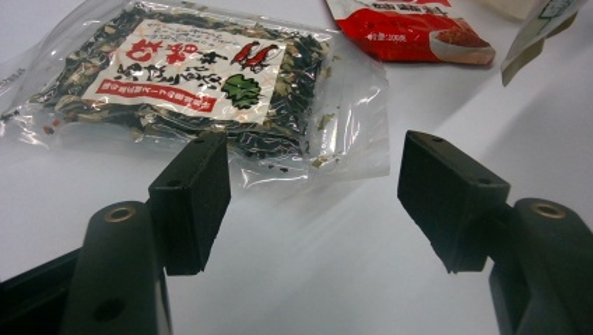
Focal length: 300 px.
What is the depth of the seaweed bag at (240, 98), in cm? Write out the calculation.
True size ≈ 25.2 cm
Edges: (34, 58), (384, 127)
Size in the image = √((384 - 34)² + (127 - 58)²) = 357 px
Distance = focal length · true size / size in the image = 300 · 25.2 / 357 = 21.2 cm
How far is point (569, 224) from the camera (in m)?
0.065
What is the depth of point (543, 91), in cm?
27.2
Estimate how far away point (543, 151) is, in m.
0.227
